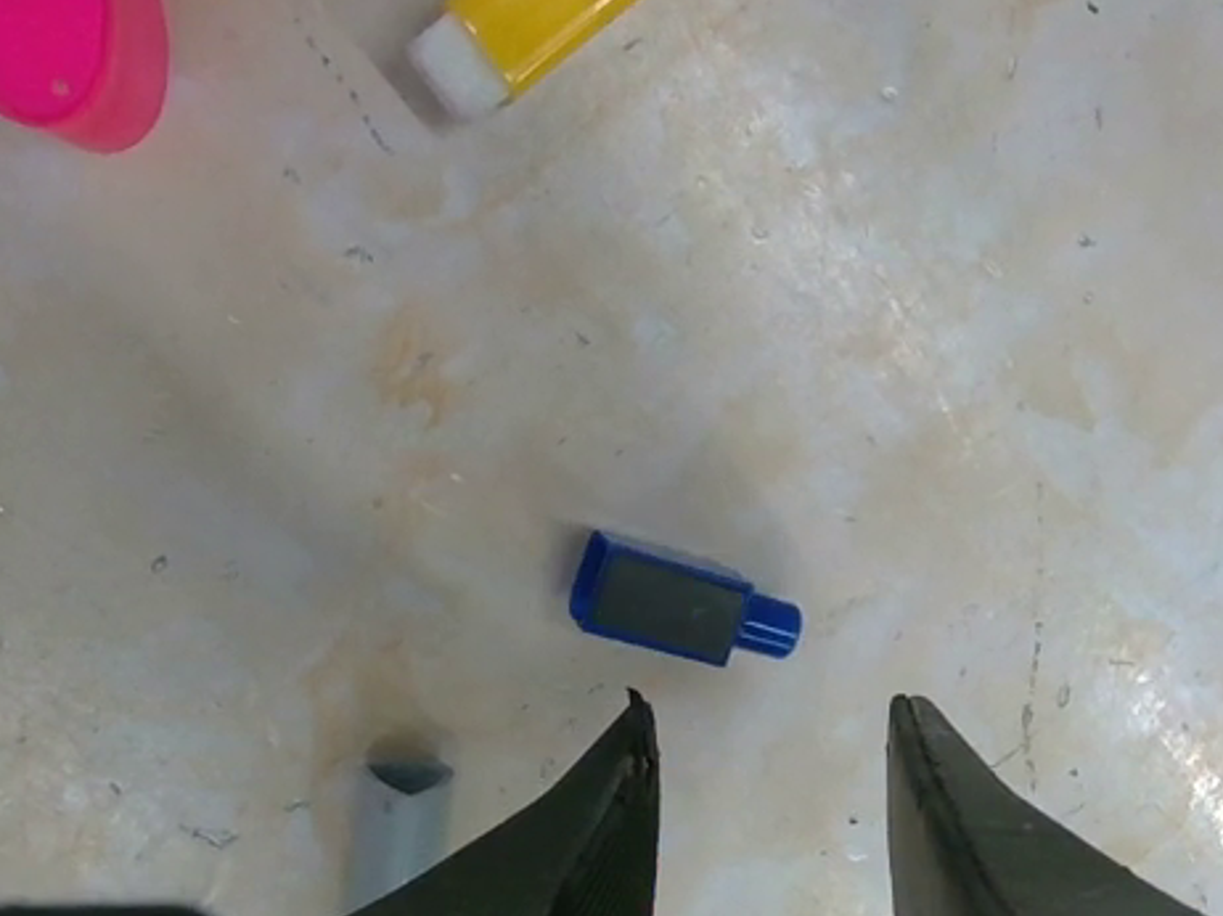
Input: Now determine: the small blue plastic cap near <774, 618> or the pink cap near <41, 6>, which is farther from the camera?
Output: the small blue plastic cap
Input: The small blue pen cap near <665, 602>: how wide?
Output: approximately 14 millimeters
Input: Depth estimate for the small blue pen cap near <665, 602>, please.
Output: approximately 161 millimeters
